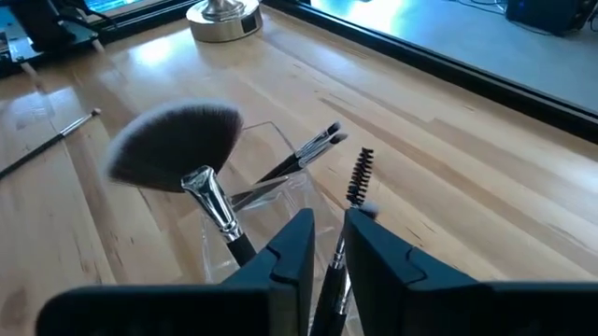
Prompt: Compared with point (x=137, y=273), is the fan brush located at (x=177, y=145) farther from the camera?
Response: nope

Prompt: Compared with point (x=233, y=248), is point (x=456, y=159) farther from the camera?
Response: yep

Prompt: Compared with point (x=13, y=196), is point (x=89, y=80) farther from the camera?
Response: yep

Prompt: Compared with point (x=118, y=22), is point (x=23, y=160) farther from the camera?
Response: nope

